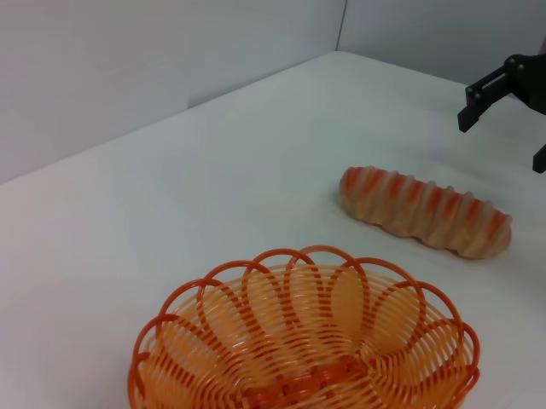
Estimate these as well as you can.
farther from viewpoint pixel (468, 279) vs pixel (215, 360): pixel (468, 279)
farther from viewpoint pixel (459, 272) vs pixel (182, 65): pixel (182, 65)
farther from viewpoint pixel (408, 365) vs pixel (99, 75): pixel (99, 75)
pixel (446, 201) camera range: 40.1 cm
